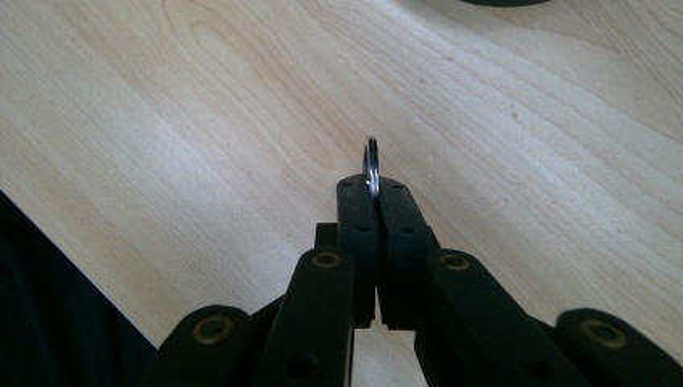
which one is more distant pixel (509, 47) or pixel (545, 365)
(1) pixel (545, 365)
(2) pixel (509, 47)

2

Is pixel (121, 266) more distant from the camera than 0.4 m?
(1) No
(2) Yes

1

What's the spatial distance between pixel (545, 365) and pixel (45, 224)?
(1) 0.141 m
(2) 0.234 m
(3) 0.085 m
(4) 0.051 m

2

Depth of pixel (160, 312) from the viewer?
(1) 0.124 m
(2) 0.272 m
(3) 0.184 m

3

What's the distance between pixel (121, 266) and pixel (160, 312)?
(1) 0.032 m
(2) 0.050 m

1

What's the camera depth reading for pixel (334, 189)?
(1) 0.118 m
(2) 0.079 m
(3) 0.053 m
(4) 0.175 m

4

How far from pixel (334, 189) is pixel (509, 47)?
(1) 0.305 m
(2) 0.154 m
(3) 0.109 m
(4) 0.216 m

3

Checking: how far is pixel (45, 224) from my camera right now?
(1) 0.188 m
(2) 0.087 m
(3) 0.040 m

1

